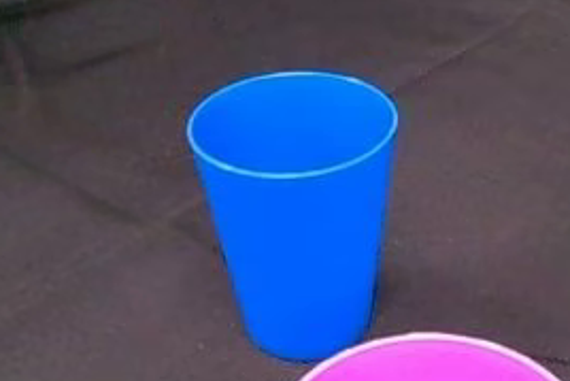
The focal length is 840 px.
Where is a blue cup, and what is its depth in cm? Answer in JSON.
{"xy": [290, 145], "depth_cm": 29.1}
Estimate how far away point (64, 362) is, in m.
0.29
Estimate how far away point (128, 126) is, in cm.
41.4
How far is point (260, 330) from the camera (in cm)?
28.1
